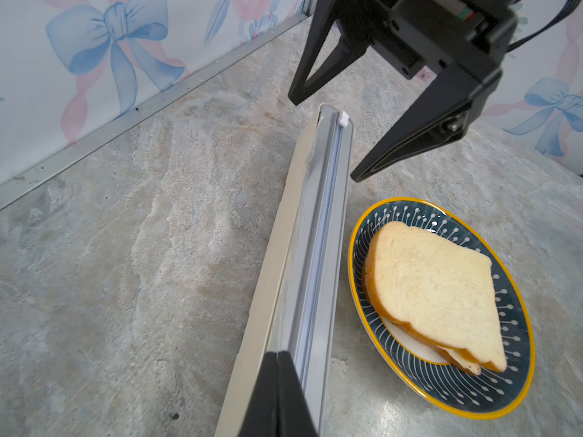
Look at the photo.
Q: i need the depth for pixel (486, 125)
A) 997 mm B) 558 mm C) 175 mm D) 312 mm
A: B)
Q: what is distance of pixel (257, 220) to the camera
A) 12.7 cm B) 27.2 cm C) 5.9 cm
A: B)
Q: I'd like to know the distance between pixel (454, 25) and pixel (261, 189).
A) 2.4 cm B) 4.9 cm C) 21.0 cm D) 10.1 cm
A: C)
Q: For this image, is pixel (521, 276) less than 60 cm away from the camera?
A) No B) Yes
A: B)
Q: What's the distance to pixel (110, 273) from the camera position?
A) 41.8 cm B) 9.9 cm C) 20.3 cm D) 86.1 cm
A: C)
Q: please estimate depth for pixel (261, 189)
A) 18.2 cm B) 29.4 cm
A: B)
